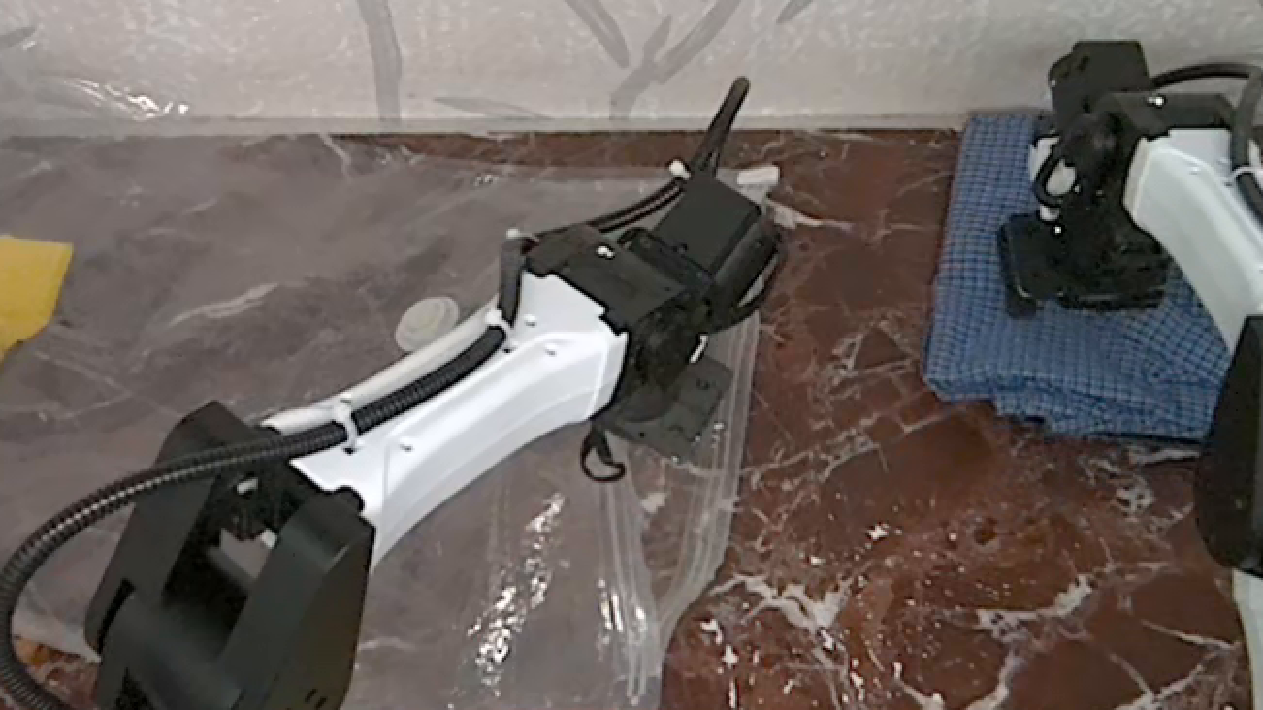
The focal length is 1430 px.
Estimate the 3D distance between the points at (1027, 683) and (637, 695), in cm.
27.8
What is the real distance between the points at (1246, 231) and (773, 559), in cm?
38.7
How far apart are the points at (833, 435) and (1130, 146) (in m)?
0.319
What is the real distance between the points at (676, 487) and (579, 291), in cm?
37.3
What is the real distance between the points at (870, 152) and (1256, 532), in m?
0.601
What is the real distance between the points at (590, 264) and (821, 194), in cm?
53.7
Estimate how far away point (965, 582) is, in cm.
96.3
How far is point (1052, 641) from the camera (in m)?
0.937
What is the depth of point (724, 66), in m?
1.224
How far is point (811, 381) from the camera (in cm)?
106.8
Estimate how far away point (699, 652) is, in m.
0.930
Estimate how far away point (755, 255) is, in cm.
77.4
